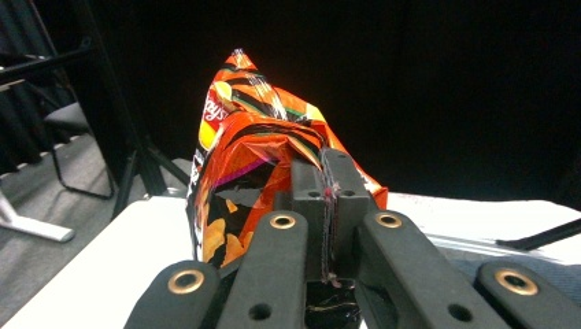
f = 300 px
[request] Given the point at (210, 29) and the point at (270, 150), return the one farther from the camera.
[reply] point at (210, 29)
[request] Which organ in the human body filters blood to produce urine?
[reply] The kidney
[request] Guess how far the chip bag located at (240, 158) is from the lens. (Unit: inches)
[reply] 4.8
[request] What distance is the point at (293, 215) from the camera at in inches?
[reply] 3.0
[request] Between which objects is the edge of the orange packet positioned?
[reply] Between the black gripper jaws
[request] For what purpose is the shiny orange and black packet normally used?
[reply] It is normally used to hold and protect snack food, such as chips.
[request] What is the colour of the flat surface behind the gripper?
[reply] White
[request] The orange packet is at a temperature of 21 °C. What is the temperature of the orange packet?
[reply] The temperature of the orange packet is 21 °C.
